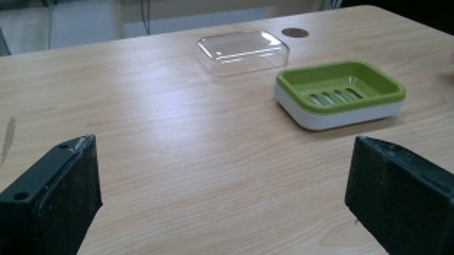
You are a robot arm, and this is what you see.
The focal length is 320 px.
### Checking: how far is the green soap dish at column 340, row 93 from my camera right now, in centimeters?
The camera sees the green soap dish at column 340, row 93 at a depth of 39.5 centimeters.

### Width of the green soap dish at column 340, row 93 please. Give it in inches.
For the green soap dish at column 340, row 93, the width is 5.4 inches.

